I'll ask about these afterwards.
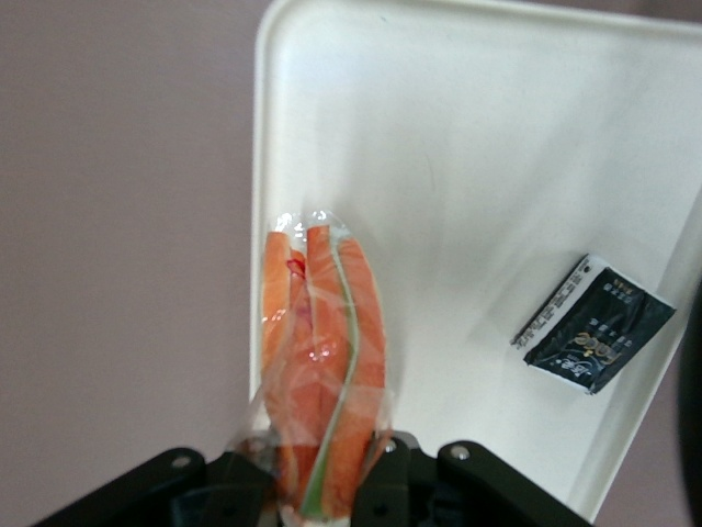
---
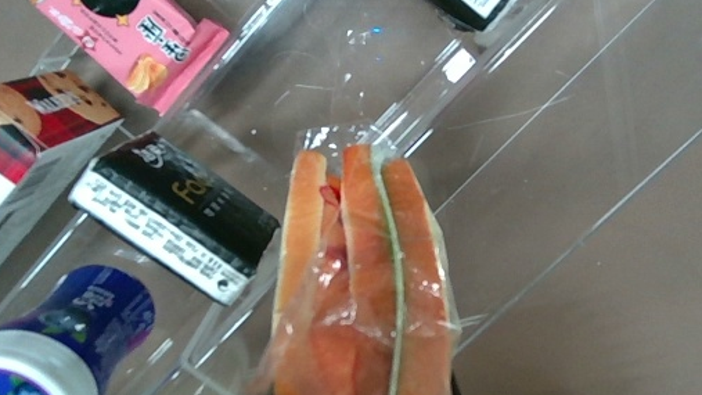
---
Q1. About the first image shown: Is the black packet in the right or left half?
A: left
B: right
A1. B

